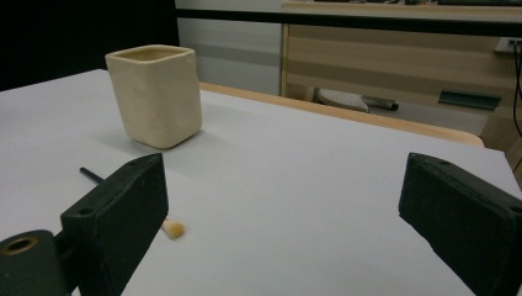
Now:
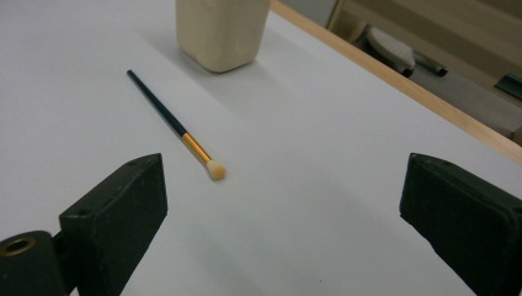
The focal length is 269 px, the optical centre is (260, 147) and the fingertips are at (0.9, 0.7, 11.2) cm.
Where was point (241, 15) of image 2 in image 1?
[173, 92]
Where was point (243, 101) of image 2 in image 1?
[195, 164]
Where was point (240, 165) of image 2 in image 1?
[199, 218]
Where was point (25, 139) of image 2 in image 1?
out of view
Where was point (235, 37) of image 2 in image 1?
[174, 112]
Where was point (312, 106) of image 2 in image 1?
[264, 151]
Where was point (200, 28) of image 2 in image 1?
[140, 114]
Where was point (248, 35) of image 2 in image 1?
[185, 108]
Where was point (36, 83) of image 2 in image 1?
out of view
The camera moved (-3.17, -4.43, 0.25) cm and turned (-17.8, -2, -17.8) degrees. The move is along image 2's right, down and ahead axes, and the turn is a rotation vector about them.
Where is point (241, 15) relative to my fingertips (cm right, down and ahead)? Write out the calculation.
Match in image 1: (173, 92)
Lens distortion: small
Without the rotation = (173, 92) rotated by (17.8, 2, 17.8) degrees = (209, -29)
Shift in y = -29 - 15 = -44 px
Pixels from centre = -29 - 147 = -176 px
Depth = (focal length · move down - pixels from centre · move ahead) / shift = (269 · (-4.43) - (-176) · 0.25) / (-44) = (-1191.67 - (-44)) / (-44) = -1147.67 / (-44) = 26.1 cm
Right of the camera = (x - centre x) · depth / focal length = (241 - 260) · 26.1 / 269 = -1.8 cm
Down from the camera = (y - centre y) · depth / focal length = (15 - 147) · 26.1 / 269 = -12.8 cm
From the fingertips = (right, down, depth) - fingertips = (-1.8, -12.8, 26.1) - (0.9, 0.7, 11.2) = (-2.7, -13.5, 14.9) cm
Between the fingers? no
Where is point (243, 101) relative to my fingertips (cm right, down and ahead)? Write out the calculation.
Match in image 1: (195, 164)
Lens distortion: small
Without the rotation = (195, 164) rotated by (17.8, 2, 17.8) degrees = (213, 60)
Shift in y = 60 - 101 = -41 px
Pixels from centre = 60 - 147 = -87 px
Depth = (focal length · move down - pixels from centre · move ahead) / shift = (269 · (-4.43) - (-87) · 0.25) / (-41) = (-1191.67 - (-21.75)) / (-41) = -1169.92 / (-41) = 28.5 cm
Right of the camera = (x - centre x) · depth / focal length = (243 - 260) · 28.5 / 269 = -1.8 cm
Down from the camera = (y - centre y) · depth / focal length = (101 - 147) · 28.5 / 269 = -4.9 cm
From the fingertips = (right, down, depth) - fingertips = (-1.8, -4.9, 28.5) - (0.9, 0.7, 11.2) = (-2.7, -5.6, 17.3) cm
Between the fingers? no
